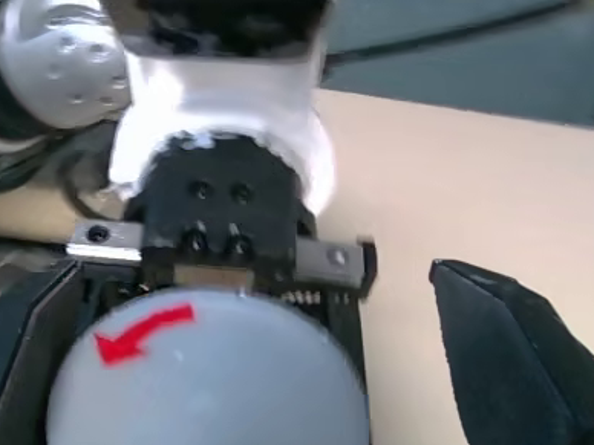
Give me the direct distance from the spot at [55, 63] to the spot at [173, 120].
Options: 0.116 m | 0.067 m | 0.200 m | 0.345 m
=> 0.116 m
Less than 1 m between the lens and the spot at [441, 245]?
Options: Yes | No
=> Yes
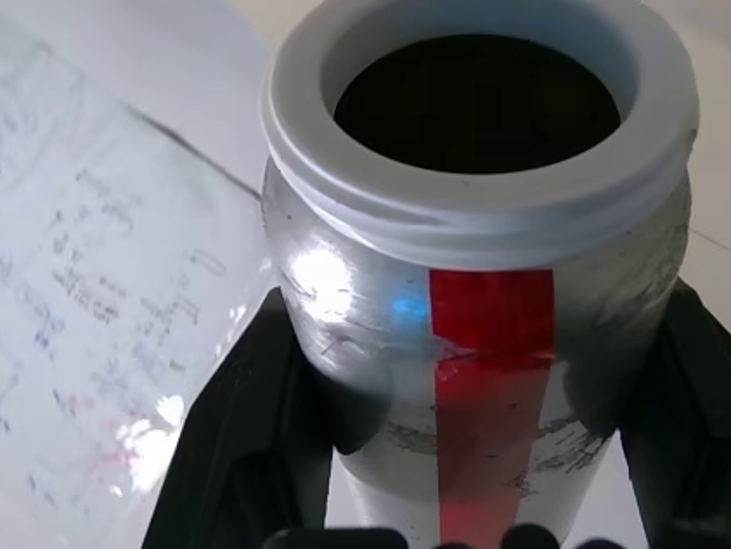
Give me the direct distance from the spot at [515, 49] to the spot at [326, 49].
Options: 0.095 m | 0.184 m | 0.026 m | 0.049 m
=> 0.026 m
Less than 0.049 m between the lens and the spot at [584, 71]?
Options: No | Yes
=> No
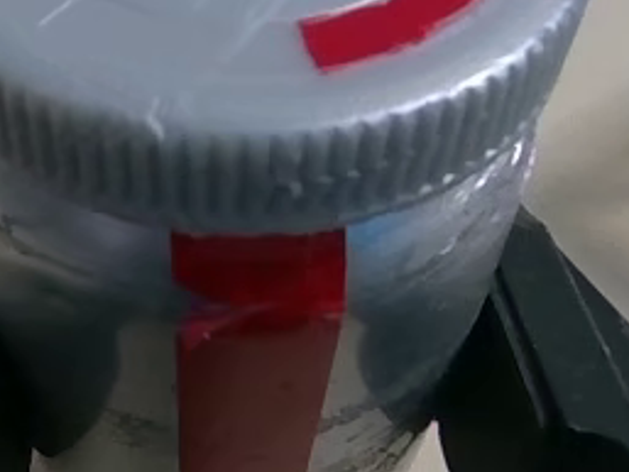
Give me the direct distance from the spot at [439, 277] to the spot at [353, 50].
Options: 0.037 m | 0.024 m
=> 0.024 m
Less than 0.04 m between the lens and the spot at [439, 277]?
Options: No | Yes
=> No
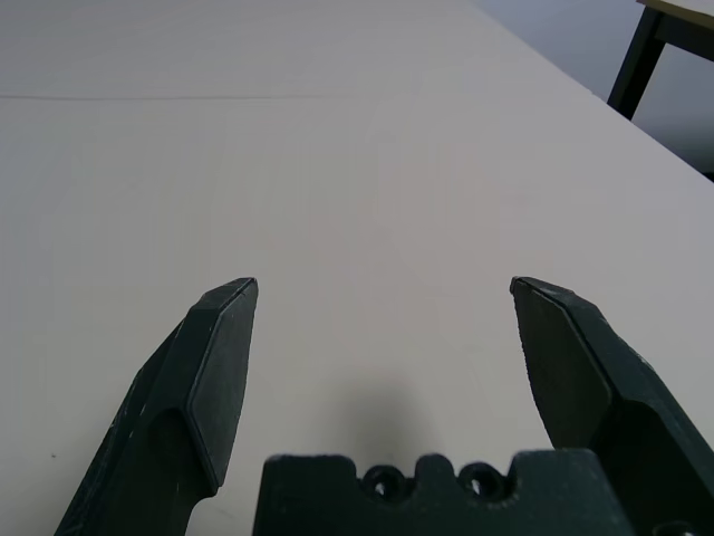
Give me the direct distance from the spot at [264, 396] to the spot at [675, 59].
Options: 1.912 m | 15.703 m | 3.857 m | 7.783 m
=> 1.912 m
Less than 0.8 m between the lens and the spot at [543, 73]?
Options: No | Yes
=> Yes
